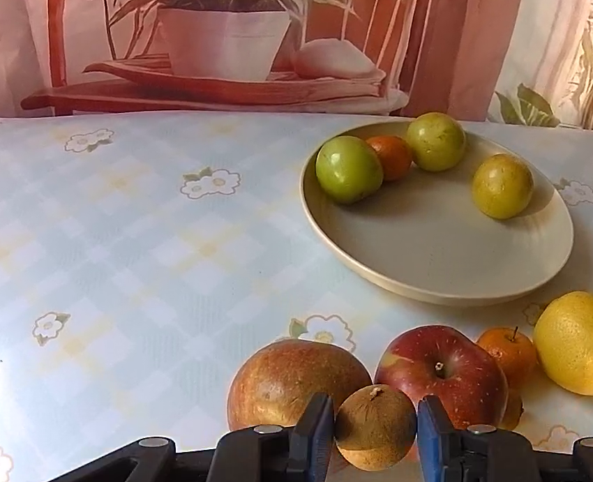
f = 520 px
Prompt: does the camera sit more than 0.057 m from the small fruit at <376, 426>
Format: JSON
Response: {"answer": true}

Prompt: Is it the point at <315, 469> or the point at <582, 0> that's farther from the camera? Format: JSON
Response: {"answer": "point at <582, 0>"}

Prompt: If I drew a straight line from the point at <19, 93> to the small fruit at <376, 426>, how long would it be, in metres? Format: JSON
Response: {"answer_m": 0.603}

